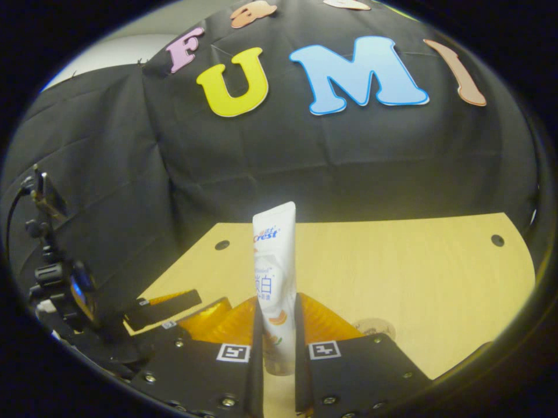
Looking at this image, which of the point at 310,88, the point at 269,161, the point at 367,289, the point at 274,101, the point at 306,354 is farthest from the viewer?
the point at 269,161

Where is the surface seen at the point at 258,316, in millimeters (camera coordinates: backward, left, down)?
(-106, 14, 82)

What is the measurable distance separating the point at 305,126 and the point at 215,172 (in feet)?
1.597

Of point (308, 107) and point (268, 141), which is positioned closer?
point (308, 107)

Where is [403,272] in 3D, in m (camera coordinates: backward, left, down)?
(-0.331, -0.281, 0.160)

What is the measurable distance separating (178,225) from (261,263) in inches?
43.97

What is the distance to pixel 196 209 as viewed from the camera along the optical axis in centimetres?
102.7

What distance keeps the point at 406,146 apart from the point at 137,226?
1272mm

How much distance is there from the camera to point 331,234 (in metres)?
0.551

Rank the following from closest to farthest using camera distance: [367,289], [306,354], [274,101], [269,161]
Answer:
[306,354] < [367,289] < [274,101] < [269,161]

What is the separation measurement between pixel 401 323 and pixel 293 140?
66.7 centimetres

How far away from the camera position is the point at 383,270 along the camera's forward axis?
14.12 inches

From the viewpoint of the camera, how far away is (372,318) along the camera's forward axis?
0.837 feet

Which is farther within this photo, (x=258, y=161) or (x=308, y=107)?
(x=258, y=161)

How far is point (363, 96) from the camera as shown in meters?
0.429

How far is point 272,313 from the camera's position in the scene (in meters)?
0.111

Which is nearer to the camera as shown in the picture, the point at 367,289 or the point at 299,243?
the point at 367,289

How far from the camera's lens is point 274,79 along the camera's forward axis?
0.522 m

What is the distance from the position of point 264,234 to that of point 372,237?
449 millimetres

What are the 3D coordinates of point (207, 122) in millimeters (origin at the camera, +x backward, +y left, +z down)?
(-720, 322, -446)

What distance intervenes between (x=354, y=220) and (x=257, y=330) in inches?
25.20

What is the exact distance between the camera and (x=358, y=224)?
1.853 feet

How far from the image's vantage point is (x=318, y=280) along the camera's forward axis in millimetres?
391
